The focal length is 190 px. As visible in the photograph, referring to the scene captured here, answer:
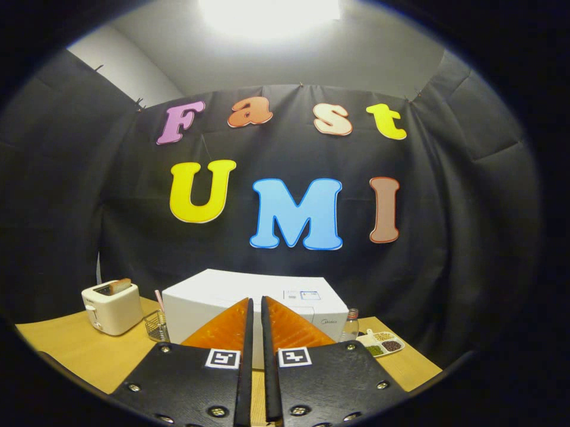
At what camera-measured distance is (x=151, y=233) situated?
69.7cm

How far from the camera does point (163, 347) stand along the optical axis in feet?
0.178

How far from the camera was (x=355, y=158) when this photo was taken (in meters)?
0.712

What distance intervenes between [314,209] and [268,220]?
17.2 cm

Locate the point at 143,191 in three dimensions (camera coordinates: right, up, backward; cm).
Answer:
(-65.0, 12.9, -73.0)

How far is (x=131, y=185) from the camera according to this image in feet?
2.402

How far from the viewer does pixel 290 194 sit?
0.696 metres

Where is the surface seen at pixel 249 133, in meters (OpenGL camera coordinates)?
(-0.145, 0.403, -0.770)

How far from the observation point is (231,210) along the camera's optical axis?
70.3 cm

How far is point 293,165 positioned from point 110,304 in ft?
2.690

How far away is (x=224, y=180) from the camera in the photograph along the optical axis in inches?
28.57

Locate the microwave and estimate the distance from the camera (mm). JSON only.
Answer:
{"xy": [213, 294], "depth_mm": 362}

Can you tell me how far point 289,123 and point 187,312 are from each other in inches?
33.36

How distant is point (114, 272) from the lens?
2.157ft

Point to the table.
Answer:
(67, 349)

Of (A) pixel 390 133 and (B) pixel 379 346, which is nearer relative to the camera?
(B) pixel 379 346

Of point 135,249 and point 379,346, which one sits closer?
point 379,346

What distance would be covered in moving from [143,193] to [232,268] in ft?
1.898
